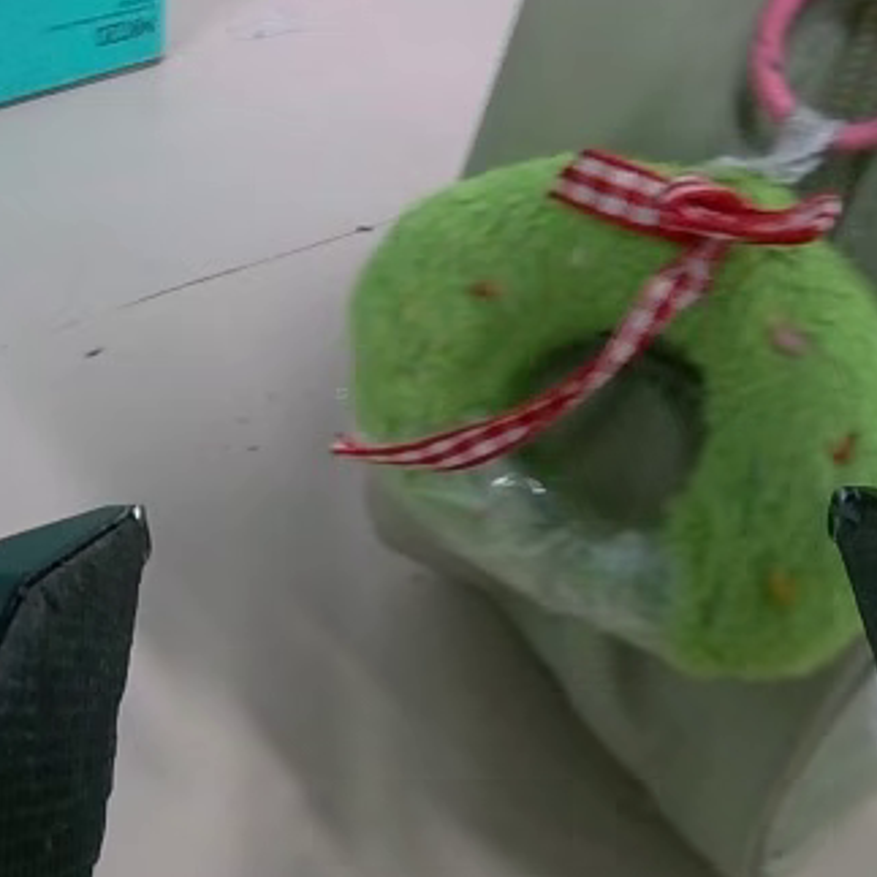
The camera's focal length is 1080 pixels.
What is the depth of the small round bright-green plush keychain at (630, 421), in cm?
13.4
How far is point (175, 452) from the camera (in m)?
0.224
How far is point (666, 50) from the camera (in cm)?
14.6
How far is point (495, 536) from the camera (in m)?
0.139
